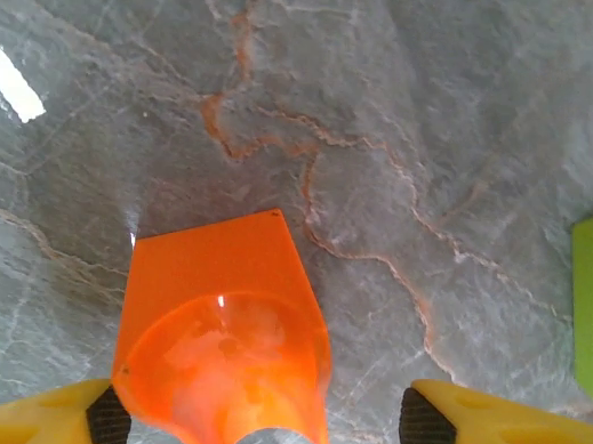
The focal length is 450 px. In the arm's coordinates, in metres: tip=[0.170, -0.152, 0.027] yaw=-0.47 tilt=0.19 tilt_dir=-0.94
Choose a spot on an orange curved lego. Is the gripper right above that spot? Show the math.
Orange curved lego: pixel (224, 347)
Going straight down, the gripper lands at: (262, 393)
Error right in the picture ≈ -0.007 m
Error up in the picture ≈ 0.018 m
Picture right, in the arm's axes = (cos(yaw), sin(yaw)) = (cos(-0.47), sin(-0.47)) = (0.892, -0.453)
Picture up, in the arm's axes = (-sin(yaw), cos(yaw)) = (0.453, 0.892)
Move = error right × picture right + error up × picture up = -0.007 × (0.892, -0.453) + 0.018 × (0.453, 0.892) = (0.002, 0.019) m
New position = tip + move = (0.170, -0.152) + (0.002, 0.019) = (0.172, -0.133) m
Length of the move = √(0.002² + 0.019²) = 0.019 m
Lined up (within 0.02 m)? 0.019 < 0.02, so yes
